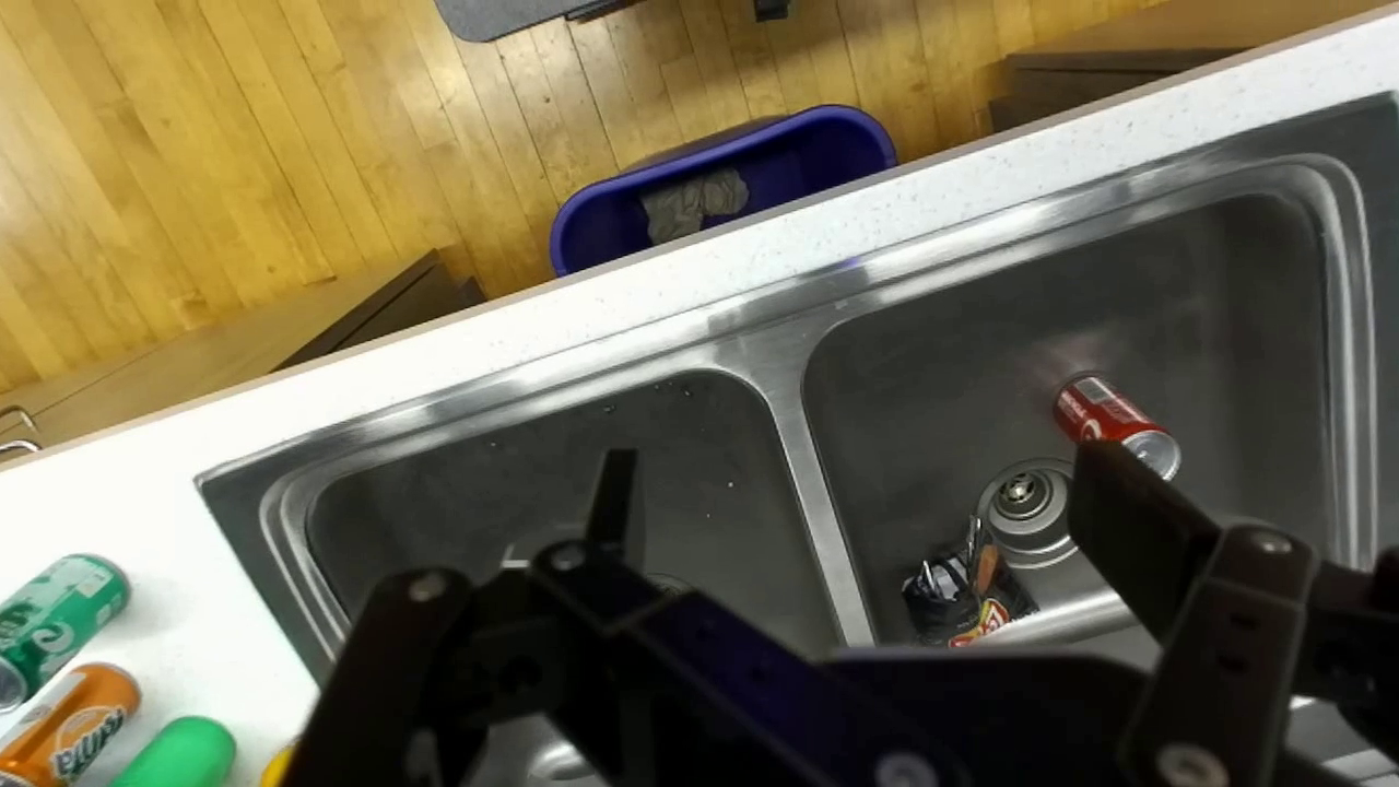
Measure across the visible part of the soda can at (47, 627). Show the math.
True size ≈ 5.6 cm
Edge pixels: (14, 594), (74, 655)
Size in the image = √((74 − 14)² + (655 − 594)²) = 86 px
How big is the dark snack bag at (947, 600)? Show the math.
True size ≈ 9.8 cm
Edge pixels: (913, 624), (1003, 564)
Size in the image = √((1003 − 913)² + (624 − 564)²) = 108 px
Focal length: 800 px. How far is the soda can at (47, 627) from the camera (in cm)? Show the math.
Depth = focal length × true size / size in the image = 800 × 5.6 / 86 = 52.1 cm
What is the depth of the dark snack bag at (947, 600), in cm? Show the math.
Depth = focal length × true size / size in the image = 800 × 9.8 / 108 = 72.6 cm
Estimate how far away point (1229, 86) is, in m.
0.481
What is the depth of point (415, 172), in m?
1.314
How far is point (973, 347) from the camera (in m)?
0.674
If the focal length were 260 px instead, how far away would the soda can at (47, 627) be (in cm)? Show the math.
Depth = focal length × true size / size in the image = 260 × 5.6 / 86 = 16.9 cm
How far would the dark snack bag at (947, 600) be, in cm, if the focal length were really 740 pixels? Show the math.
Depth = focal length × true size / size in the image = 740 × 9.8 / 108 = 67.1 cm
